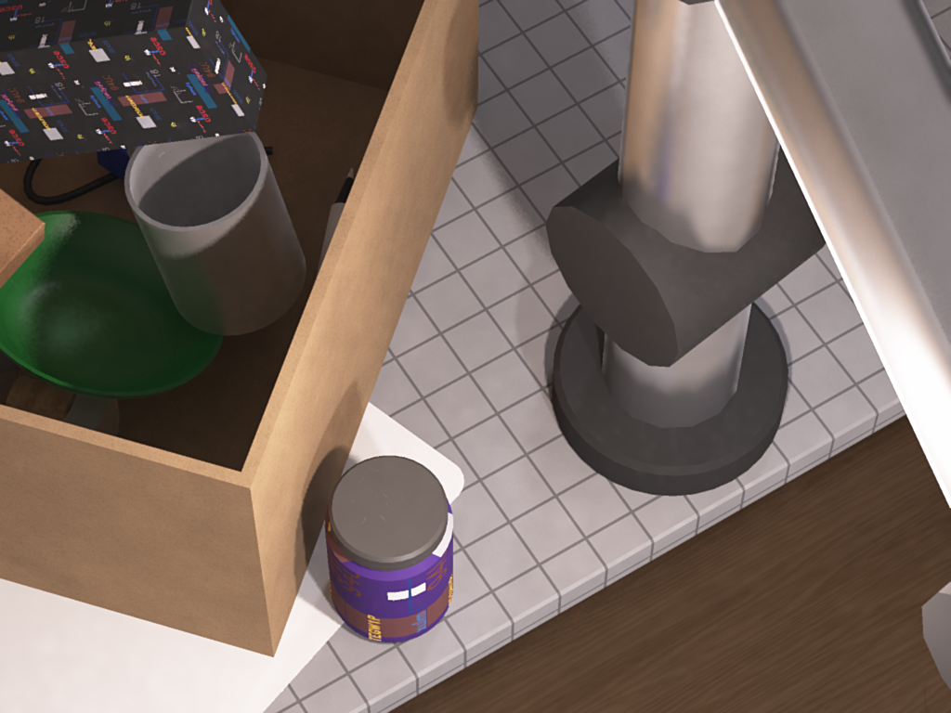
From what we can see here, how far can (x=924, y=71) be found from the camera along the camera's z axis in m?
1.27

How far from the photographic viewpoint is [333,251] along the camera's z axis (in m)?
1.57

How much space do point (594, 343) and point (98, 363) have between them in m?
0.29

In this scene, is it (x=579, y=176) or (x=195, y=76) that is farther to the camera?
(x=579, y=176)

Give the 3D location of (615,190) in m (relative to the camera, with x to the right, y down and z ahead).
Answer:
(0.075, -0.089, 1.569)

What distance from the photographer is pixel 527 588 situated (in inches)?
67.71

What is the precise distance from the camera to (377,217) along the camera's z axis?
1.65 metres

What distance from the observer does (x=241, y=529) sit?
155.2 cm

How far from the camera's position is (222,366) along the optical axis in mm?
1786

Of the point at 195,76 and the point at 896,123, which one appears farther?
the point at 195,76

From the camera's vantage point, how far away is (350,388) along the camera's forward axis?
1.71m

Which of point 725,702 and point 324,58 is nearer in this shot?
point 324,58

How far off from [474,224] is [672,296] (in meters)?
0.31

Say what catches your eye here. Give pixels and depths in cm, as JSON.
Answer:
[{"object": "mug", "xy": [225, 254], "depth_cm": 166.2}, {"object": "bowl", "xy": [98, 313], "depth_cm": 174.9}]

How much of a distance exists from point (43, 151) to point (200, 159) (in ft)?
0.30

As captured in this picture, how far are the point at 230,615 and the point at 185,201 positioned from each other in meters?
0.25

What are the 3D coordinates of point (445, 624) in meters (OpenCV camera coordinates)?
(-0.018, 0.156, 1.708)

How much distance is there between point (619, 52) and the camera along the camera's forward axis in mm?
1904
